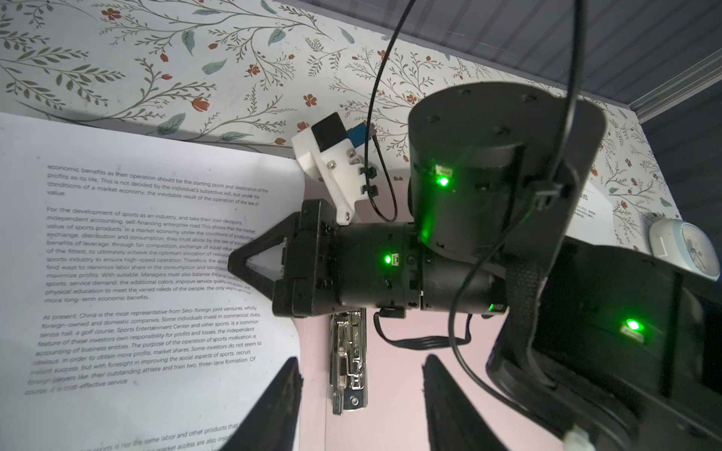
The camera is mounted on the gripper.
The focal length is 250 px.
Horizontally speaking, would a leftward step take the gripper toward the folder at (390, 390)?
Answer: nope
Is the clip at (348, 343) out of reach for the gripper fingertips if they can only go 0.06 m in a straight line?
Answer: yep
